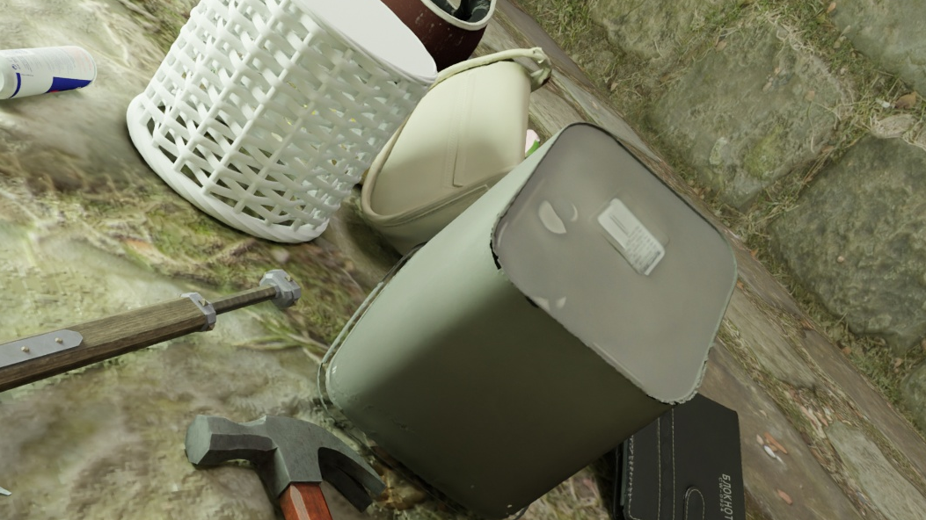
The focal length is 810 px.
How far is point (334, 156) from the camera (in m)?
0.837
